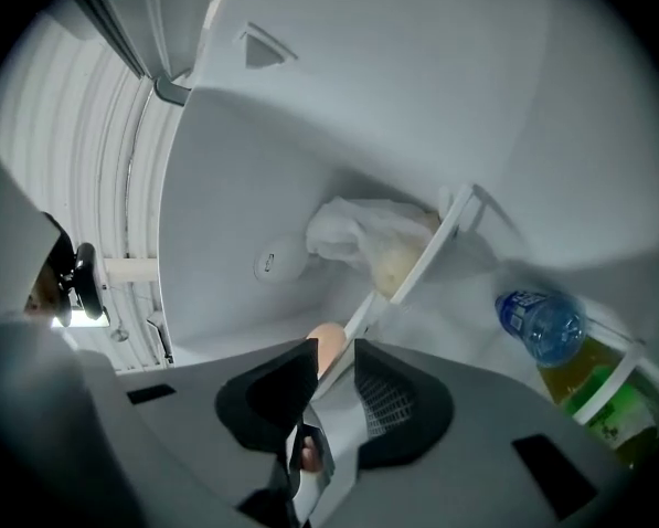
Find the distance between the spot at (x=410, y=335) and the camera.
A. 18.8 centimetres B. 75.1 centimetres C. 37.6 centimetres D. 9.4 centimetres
C
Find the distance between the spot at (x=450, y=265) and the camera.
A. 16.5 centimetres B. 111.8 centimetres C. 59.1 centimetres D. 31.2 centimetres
D
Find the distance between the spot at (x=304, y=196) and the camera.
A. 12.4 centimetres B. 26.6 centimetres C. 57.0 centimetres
B
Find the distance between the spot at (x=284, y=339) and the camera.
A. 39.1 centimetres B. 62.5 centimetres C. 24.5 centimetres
A
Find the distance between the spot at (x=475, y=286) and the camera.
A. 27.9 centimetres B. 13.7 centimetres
A
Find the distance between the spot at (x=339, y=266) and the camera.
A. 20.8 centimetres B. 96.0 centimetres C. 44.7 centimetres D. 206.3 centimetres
C
